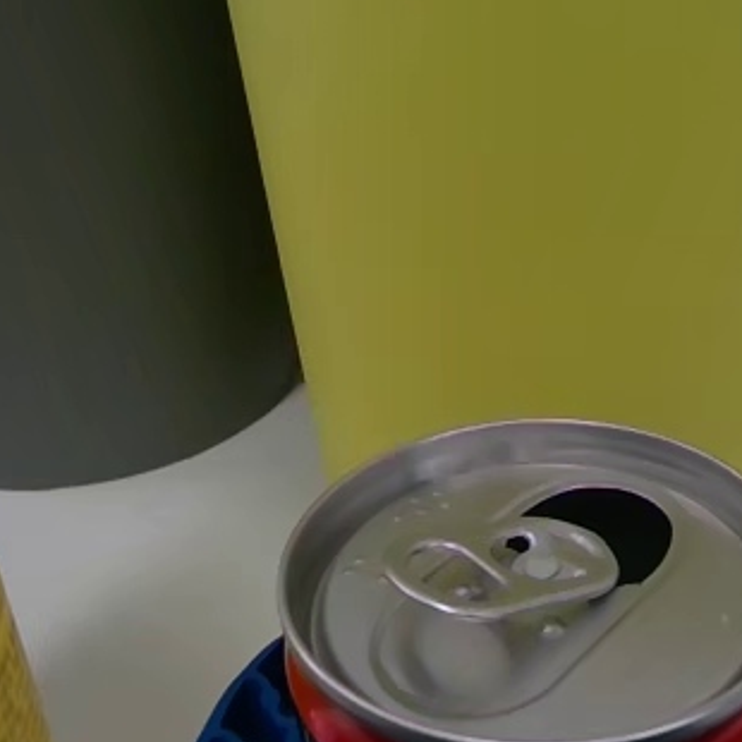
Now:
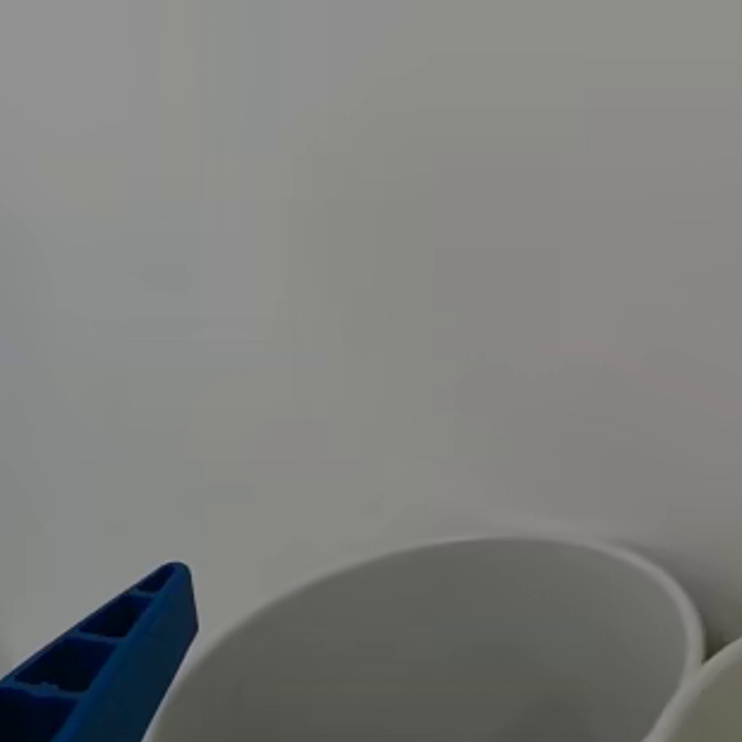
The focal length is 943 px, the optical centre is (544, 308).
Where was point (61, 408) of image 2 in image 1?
out of view
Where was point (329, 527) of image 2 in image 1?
out of view
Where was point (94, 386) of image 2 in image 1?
out of view
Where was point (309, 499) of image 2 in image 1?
out of view
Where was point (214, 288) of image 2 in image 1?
out of view
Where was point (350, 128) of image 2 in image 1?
out of view
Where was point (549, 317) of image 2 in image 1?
out of view
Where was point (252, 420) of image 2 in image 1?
out of view
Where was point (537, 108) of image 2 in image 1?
out of view
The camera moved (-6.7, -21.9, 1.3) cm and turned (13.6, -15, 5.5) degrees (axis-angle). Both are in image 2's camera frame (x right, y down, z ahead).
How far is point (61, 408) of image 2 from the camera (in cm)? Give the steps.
Same point in image 1: out of view, so can't triangulate
Depth by eye ≈ 63.1 cm
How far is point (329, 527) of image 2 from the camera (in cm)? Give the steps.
Same point in image 1: out of view, so can't triangulate
Depth by eye ≈ 51.8 cm
